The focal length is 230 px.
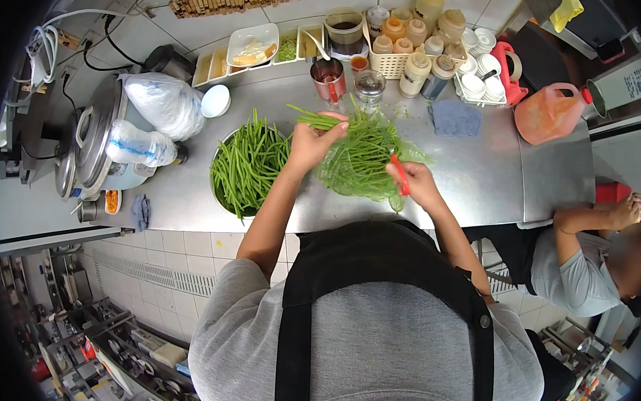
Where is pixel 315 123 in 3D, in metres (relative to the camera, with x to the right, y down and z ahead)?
(-0.010, -0.126, 0.359)

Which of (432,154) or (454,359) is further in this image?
(432,154)

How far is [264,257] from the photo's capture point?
15.33 inches

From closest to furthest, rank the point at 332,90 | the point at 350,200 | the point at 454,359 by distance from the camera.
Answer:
the point at 454,359, the point at 332,90, the point at 350,200

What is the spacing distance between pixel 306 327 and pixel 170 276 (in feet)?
6.779

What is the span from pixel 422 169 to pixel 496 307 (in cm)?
27.9

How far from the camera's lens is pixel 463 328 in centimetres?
16.3

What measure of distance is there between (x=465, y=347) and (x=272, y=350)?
177 millimetres

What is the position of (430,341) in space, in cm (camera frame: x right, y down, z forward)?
(9.6, 12.6, 15.6)

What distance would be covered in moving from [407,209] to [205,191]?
2.191ft

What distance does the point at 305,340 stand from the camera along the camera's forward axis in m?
0.168

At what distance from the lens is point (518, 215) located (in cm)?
50.1

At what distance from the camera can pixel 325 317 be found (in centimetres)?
18.8

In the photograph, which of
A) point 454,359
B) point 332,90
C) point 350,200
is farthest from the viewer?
point 350,200

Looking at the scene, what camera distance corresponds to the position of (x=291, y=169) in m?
0.365

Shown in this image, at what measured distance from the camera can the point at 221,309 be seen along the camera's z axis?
0.218 metres

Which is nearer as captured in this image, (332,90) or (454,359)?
(454,359)

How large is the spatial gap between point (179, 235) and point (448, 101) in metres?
1.965

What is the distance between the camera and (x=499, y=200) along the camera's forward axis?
516mm

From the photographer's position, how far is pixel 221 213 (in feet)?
2.164

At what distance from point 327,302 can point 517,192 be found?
2.222 ft

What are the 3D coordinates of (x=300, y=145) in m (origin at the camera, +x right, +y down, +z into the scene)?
(-0.033, -0.090, 0.361)
